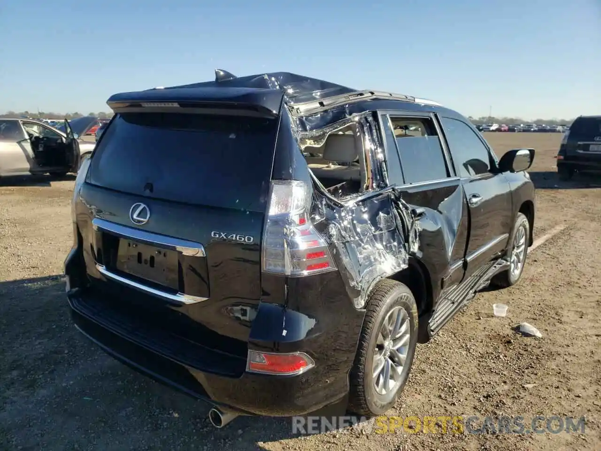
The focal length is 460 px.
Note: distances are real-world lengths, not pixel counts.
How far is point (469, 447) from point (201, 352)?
1629 mm

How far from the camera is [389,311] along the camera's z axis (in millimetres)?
2664

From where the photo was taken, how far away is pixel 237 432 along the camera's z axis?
2703mm

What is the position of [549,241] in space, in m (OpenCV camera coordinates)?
(3.83, 0.25, 7.08)

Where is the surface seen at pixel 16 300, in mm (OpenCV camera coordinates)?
(-2711, 714, 4391)

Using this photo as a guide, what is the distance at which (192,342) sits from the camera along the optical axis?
2.38m

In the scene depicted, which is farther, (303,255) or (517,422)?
(517,422)

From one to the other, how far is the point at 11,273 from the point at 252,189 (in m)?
4.25

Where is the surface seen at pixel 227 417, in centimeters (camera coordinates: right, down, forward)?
(-36, 95, 228)

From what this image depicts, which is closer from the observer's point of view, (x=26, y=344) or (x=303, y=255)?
(x=303, y=255)

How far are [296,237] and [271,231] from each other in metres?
0.12

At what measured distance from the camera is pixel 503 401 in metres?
3.07

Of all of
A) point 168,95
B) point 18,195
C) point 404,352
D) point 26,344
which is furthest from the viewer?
point 18,195

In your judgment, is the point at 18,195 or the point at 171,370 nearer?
the point at 171,370

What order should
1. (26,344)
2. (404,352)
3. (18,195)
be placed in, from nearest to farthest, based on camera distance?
(404,352)
(26,344)
(18,195)

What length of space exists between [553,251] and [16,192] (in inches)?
427

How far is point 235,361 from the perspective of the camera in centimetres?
222

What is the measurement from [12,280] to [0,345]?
154cm

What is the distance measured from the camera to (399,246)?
9.15ft

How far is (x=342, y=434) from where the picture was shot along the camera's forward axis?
8.96 feet

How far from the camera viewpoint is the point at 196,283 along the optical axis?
2.28m

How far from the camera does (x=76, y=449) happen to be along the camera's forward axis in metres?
2.53

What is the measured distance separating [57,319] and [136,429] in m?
1.80
